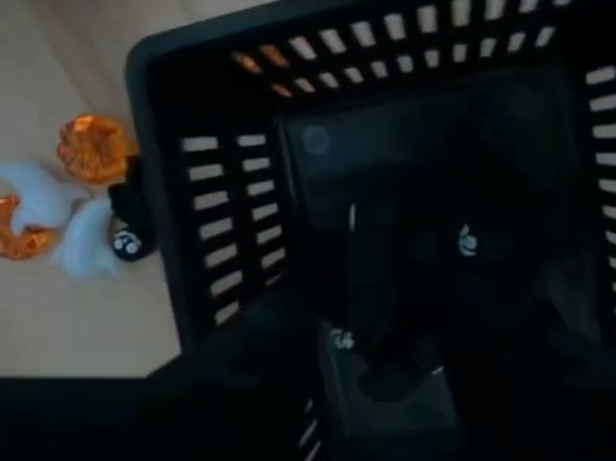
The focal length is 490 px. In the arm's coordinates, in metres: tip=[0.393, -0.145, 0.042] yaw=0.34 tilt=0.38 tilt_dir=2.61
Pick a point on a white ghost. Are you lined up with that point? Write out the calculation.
White ghost: pixel (48, 195)
Where the gripper would land: (388, 254)
Gap right in the picture ≈ -0.119 m
Gap up in the picture ≈ 0.014 m
Picture right, in the arm's axes = (cos(yaw), sin(yaw)) = (cos(0.34), sin(0.34)) = (0.943, 0.333)
Picture up, in the arm's axes = (-sin(yaw), cos(yaw)) = (-0.333, 0.943)
Move = gap right · picture right + gap up · picture up = -0.119 · (0.943, 0.333) + 0.014 · (-0.333, 0.943) = (-0.117, -0.026) m
New position = tip + move = (0.393, -0.145) + (-0.117, -0.026) = (0.276, -0.171) m
Distance to move = √((-0.117)² + (-0.026)²) = 0.120 m
Lined up (within 0.02 m)? 0.120 ≥ 0.02, so no
